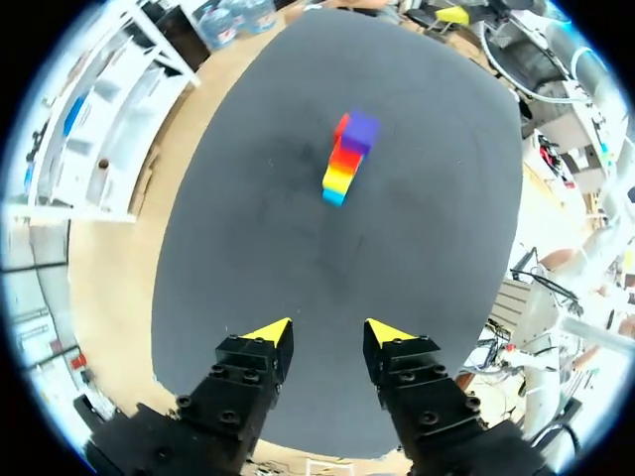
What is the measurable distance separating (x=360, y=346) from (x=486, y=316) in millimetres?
280

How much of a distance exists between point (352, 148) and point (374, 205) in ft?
0.458

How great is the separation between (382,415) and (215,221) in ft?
1.694

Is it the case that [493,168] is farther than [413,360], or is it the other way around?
[493,168]

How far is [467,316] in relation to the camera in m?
0.325

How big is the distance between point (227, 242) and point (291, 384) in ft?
0.939

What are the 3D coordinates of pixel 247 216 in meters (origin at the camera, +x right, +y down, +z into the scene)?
(-0.129, -0.042, 0.320)

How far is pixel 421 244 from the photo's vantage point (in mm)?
322

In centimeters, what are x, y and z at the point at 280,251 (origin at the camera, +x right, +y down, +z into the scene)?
(-7.3, 1.4, 32.2)

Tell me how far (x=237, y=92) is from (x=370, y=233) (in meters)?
0.382

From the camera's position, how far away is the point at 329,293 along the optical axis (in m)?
0.323

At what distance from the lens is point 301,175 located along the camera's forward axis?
32.0cm

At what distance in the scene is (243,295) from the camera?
12.71 inches

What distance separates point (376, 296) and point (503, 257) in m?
0.297

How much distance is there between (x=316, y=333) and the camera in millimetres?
324

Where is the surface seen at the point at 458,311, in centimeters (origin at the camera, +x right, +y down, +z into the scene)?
(25.0, 13.2, 32.5)

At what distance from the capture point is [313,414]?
12.88 inches

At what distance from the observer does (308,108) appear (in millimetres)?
317

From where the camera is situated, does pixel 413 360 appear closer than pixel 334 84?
Yes

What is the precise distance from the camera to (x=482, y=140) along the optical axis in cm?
31.9
